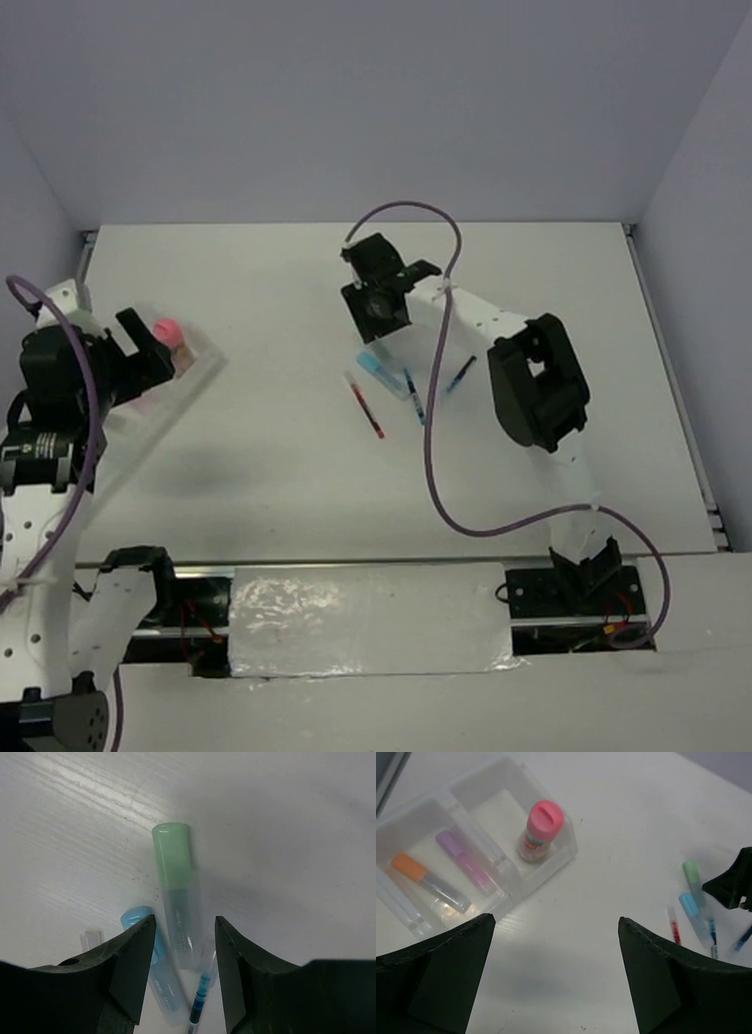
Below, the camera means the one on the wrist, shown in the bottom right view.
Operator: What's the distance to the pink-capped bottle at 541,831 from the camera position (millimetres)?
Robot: Its depth is about 273 mm.
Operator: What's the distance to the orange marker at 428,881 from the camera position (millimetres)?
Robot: Its depth is about 328 mm.
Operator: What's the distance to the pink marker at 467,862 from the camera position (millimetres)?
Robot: Its depth is about 344 mm.
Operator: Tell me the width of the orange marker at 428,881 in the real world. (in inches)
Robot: I'd estimate 1.0 in.
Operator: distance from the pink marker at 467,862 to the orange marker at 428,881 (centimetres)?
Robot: approx 6.0 cm
